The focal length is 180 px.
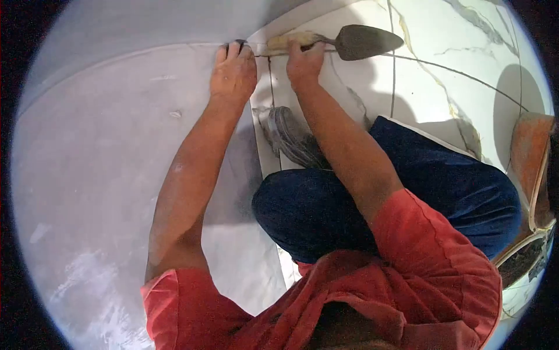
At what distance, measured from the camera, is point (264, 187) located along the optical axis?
37.3 cm

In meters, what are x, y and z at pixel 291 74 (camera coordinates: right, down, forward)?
(0.010, -0.193, 0.316)

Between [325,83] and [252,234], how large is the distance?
449mm

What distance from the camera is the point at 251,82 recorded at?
301 millimetres

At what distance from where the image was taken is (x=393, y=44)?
20.1 cm

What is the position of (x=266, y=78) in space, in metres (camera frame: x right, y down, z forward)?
(-0.051, -0.246, 0.422)

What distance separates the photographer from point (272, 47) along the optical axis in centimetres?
35.9

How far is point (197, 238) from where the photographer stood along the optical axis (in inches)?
8.48

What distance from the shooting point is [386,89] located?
31.7 cm

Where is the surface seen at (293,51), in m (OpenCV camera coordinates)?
(0.014, -0.248, 0.304)

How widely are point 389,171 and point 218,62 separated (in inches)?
13.82

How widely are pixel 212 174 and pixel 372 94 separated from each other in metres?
0.36

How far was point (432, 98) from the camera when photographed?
26.7 cm

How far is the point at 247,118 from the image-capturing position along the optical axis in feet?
1.31

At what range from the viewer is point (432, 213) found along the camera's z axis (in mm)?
168
